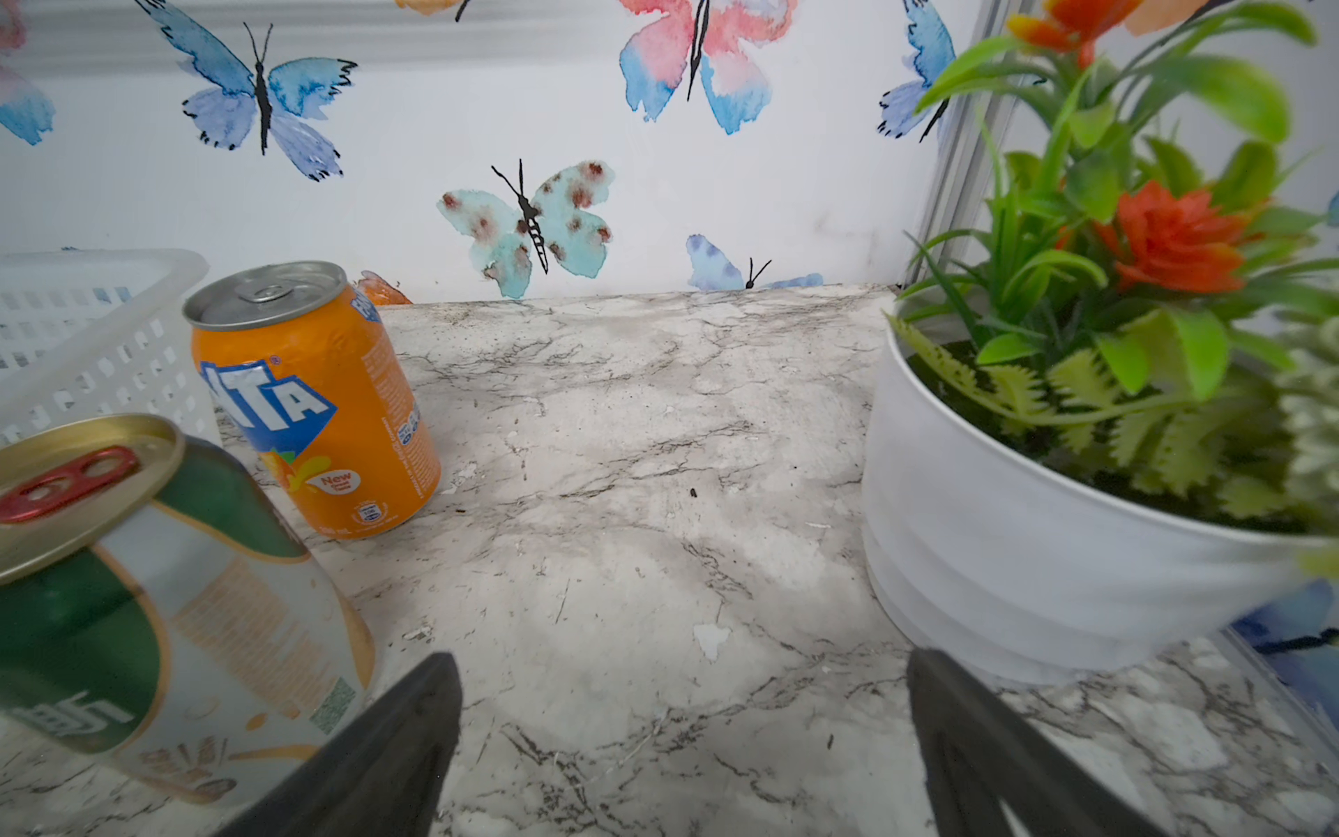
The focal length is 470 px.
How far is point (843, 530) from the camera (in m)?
0.24
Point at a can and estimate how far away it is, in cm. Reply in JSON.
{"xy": [188, 652], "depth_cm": 11.9}
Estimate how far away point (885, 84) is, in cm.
38.2
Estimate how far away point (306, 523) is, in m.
0.25
